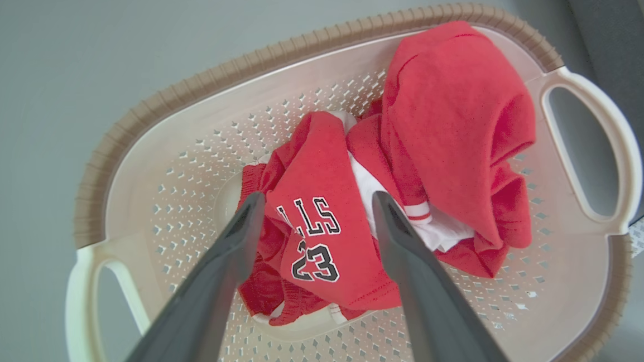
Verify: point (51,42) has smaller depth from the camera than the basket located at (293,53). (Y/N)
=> N
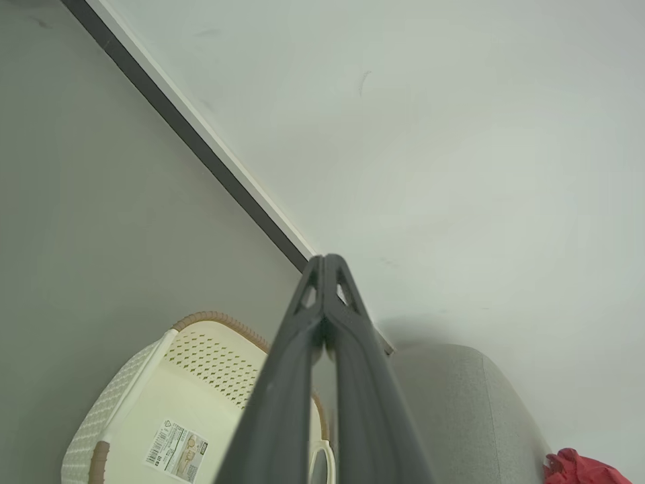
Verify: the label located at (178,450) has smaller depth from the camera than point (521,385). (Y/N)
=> Y
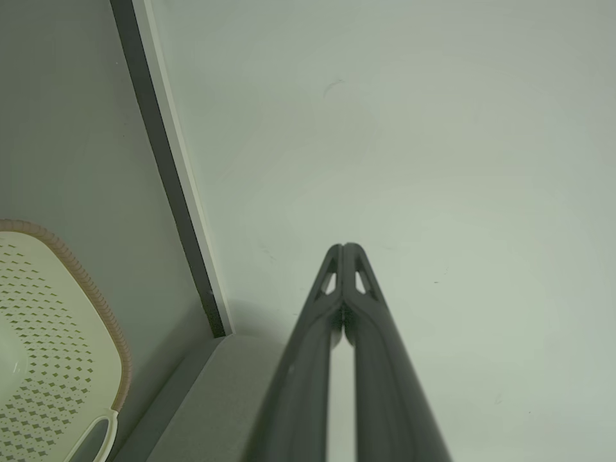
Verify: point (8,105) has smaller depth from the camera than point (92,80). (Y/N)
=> Y
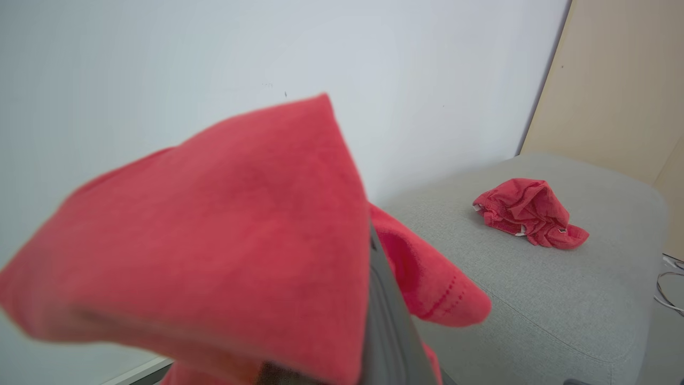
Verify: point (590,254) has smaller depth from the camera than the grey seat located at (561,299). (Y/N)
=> N
